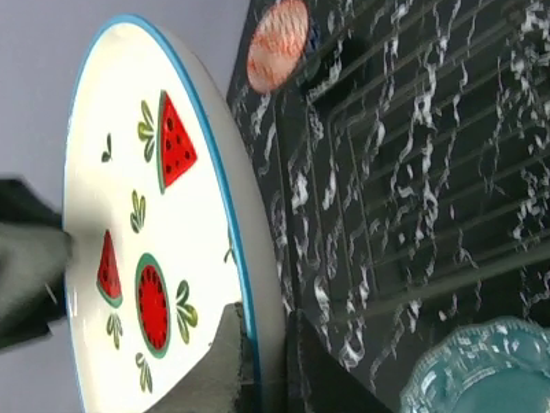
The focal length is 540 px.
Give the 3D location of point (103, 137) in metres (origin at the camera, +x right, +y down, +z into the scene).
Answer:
(-0.074, -0.029, 0.237)

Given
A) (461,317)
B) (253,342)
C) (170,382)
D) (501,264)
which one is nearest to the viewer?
(253,342)

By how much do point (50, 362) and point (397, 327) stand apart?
52.9 cm

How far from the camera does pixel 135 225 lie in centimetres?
22.3

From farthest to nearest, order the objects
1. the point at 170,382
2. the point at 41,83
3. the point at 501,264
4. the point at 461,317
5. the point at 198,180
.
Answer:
the point at 41,83
the point at 461,317
the point at 501,264
the point at 170,382
the point at 198,180

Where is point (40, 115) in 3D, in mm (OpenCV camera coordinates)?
(-314, -120, 729)

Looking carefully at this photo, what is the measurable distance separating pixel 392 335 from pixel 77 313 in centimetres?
32.7

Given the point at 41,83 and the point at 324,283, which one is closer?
the point at 324,283

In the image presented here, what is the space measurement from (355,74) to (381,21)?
6.4 centimetres

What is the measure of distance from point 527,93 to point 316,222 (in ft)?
0.876

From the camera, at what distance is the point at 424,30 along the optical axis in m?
0.572

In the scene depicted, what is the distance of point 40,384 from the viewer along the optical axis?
765 millimetres

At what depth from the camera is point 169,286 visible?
195 mm

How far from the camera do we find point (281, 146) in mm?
716

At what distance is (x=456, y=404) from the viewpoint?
0.433m

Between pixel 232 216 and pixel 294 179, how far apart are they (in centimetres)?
57.0

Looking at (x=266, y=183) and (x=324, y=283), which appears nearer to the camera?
(x=324, y=283)

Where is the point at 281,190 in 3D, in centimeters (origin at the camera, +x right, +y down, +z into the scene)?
(0.9, -2.0, 69.3)

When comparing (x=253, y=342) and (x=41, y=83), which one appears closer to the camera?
(x=253, y=342)

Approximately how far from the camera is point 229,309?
0.139 m

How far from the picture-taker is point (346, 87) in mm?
649

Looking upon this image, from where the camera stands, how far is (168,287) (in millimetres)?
196

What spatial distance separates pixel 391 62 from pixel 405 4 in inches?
2.58
